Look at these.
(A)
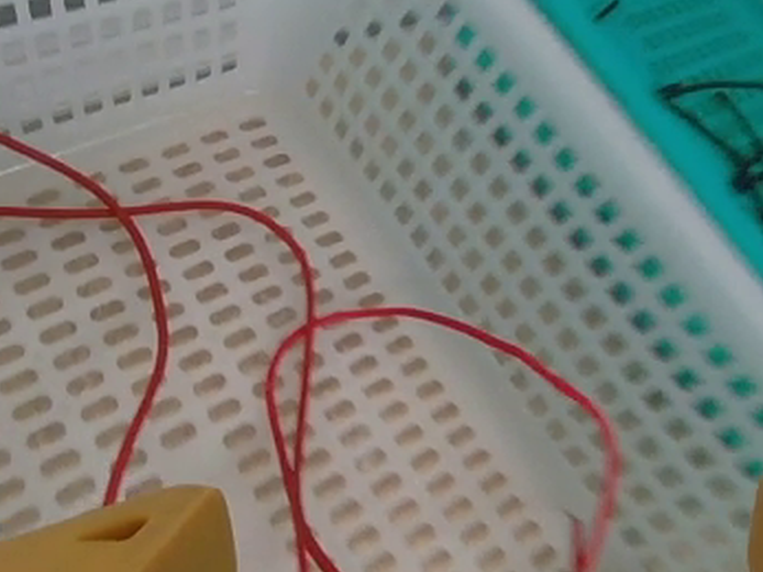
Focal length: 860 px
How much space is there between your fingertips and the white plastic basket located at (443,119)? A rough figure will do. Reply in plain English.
8 inches, roughly.
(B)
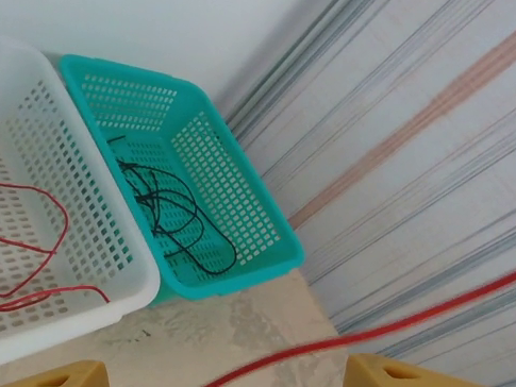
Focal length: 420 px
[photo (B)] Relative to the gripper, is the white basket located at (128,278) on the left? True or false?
True.
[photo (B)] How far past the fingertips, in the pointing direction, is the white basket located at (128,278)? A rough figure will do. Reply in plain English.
11 inches along the approach axis.
